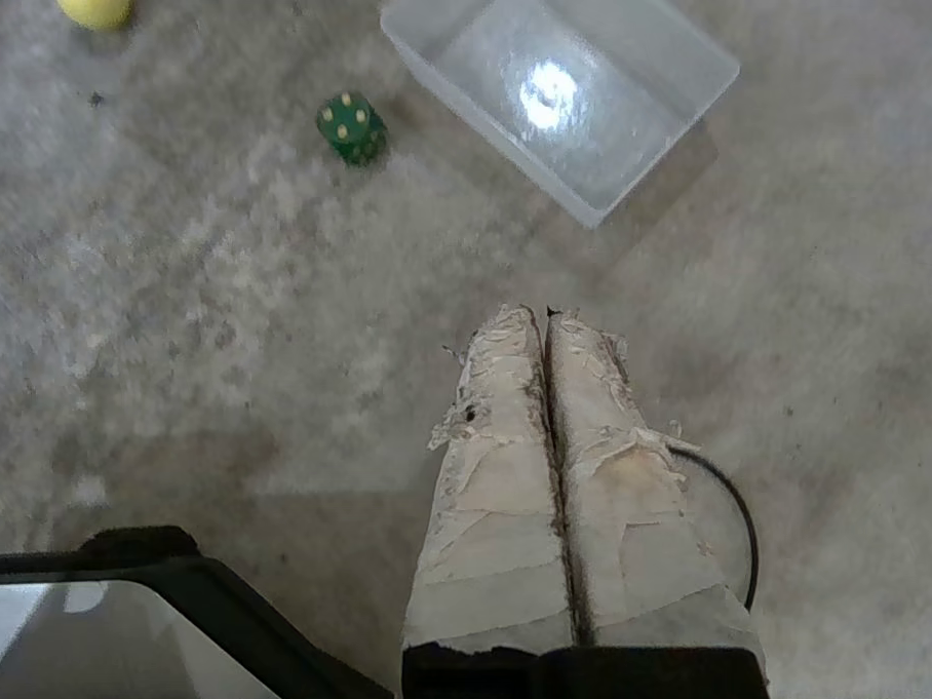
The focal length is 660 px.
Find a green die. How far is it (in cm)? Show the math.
Pixel: (351, 126)
Opposite edges: (330, 100), (376, 156)
Apparent size = sqrt((376 - 330)^2 + (156 - 100)^2) = 72 px
Physical size: about 6.3 cm
Depth = focal length * physical size / apparent size = 660 * 6.3 / 72 = 57.8 cm
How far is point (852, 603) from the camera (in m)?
0.583
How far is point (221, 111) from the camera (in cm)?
65.5
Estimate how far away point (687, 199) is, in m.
0.619
